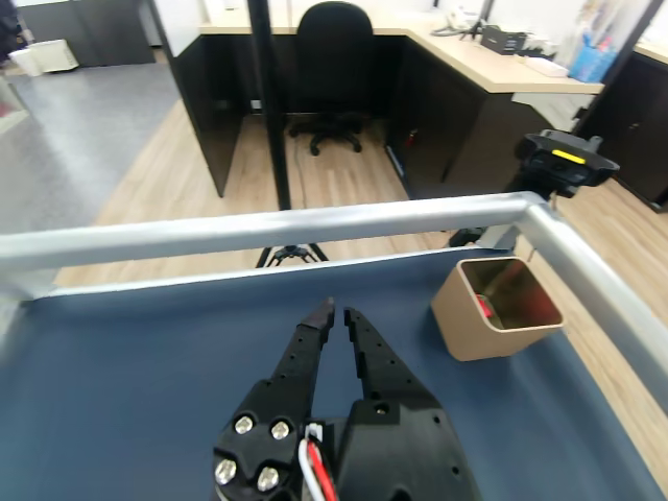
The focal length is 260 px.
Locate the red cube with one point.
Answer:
(481, 306)

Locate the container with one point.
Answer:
(459, 312)

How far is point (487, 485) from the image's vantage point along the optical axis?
24.7 centimetres
